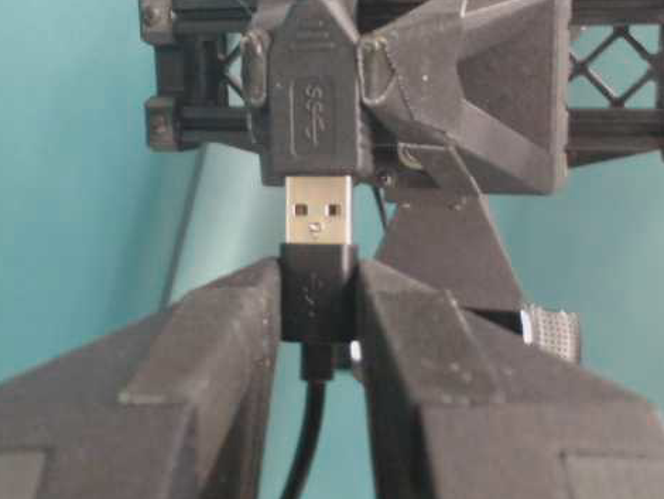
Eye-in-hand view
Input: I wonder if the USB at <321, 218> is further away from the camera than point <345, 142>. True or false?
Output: true
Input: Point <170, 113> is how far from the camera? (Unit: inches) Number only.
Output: 7.7
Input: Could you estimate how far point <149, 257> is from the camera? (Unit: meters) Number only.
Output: 0.454
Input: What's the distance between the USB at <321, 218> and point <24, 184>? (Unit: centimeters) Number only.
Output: 23.9
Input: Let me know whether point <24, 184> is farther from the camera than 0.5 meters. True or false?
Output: false
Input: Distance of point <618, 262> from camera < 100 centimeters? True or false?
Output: true
